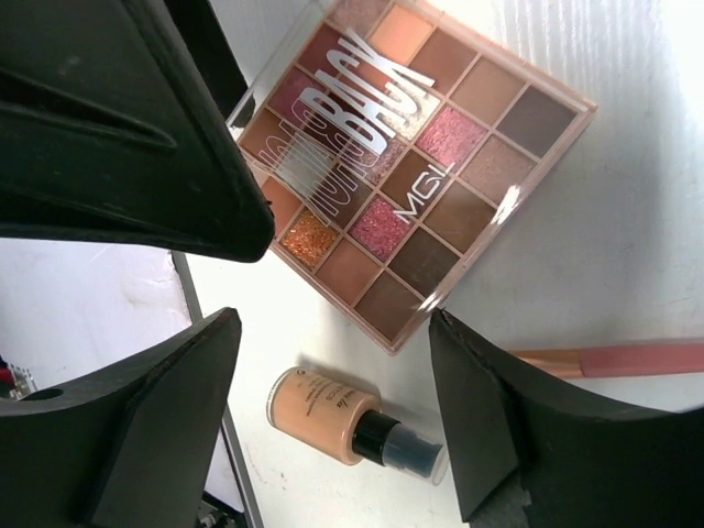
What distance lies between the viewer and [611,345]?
0.505ft

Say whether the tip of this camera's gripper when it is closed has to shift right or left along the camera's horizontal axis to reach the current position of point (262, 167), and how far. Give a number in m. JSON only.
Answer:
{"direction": "left", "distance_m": 0.029}

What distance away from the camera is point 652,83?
0.411ft

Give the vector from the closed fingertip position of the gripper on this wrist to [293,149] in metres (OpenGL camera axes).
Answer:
(-0.016, 0.062, -0.013)

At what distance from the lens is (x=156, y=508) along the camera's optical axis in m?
0.089

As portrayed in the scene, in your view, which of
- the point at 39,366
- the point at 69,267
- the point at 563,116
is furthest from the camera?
the point at 39,366

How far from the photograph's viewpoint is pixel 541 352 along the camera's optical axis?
169 millimetres

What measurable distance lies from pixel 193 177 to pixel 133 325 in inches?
12.99

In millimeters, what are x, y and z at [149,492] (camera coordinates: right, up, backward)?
(-41, -44, -85)

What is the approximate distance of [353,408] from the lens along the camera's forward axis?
21.2cm

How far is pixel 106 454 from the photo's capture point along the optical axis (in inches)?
2.76

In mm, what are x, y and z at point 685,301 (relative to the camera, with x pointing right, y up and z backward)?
(107, -10, -137)

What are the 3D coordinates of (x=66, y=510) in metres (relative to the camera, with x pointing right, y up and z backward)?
(-0.044, -0.037, -0.065)

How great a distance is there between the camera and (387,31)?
153 mm

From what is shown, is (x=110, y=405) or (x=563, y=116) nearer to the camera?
(x=110, y=405)

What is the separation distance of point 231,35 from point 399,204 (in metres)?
0.137

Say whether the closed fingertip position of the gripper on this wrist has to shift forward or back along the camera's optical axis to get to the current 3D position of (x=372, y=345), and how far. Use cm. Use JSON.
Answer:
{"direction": "forward", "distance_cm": 7.3}

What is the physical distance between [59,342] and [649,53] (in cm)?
60.7

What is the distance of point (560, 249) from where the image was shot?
15.5 centimetres

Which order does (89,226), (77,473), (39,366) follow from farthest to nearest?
(39,366)
(89,226)
(77,473)

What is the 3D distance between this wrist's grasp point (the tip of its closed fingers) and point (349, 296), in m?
0.011

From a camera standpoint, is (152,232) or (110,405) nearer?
(110,405)

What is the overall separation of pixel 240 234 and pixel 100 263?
0.334 m

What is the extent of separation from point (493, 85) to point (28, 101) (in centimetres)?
12.6

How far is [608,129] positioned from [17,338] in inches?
30.15

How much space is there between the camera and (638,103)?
12.9 centimetres

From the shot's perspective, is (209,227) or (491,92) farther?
(491,92)
